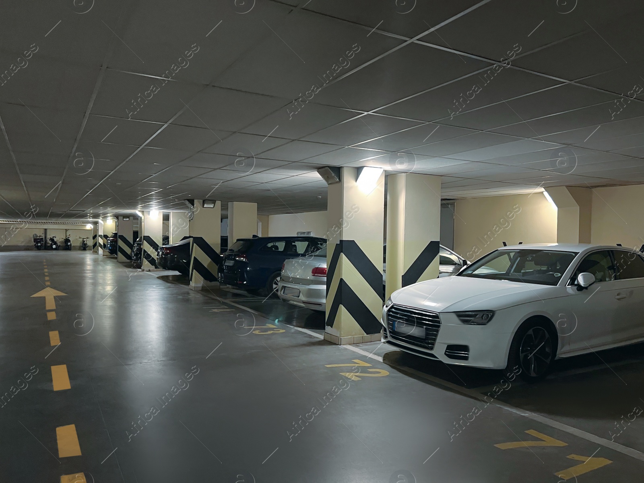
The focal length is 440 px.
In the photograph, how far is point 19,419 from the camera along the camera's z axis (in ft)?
11.3

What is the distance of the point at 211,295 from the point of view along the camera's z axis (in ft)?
36.0

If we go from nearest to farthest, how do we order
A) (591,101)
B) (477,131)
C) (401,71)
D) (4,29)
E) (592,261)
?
1. (4,29)
2. (401,71)
3. (591,101)
4. (477,131)
5. (592,261)

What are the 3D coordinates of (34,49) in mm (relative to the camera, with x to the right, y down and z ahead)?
(-1648, -1101, 2498)

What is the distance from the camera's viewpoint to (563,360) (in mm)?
5422

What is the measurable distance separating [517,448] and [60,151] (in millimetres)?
5942

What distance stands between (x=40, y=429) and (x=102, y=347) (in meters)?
2.58

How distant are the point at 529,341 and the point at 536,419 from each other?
3.31ft

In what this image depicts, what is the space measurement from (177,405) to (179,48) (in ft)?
9.40

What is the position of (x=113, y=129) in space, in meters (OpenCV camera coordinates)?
(-2.10, -1.13, 4.38)

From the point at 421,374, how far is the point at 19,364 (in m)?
4.50

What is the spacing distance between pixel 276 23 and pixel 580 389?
4335 mm

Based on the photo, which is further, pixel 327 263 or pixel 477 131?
pixel 327 263

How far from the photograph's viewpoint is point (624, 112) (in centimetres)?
364

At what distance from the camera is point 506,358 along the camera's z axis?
421 cm

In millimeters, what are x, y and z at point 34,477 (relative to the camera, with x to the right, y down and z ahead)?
(-1733, 1418, 2619)

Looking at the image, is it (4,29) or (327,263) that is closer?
(4,29)

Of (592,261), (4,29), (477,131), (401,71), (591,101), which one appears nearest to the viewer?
(4,29)

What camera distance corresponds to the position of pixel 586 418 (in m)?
3.61

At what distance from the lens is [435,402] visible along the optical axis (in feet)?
12.9

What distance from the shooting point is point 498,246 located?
11508 millimetres

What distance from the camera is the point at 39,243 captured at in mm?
40250

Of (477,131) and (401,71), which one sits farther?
(477,131)
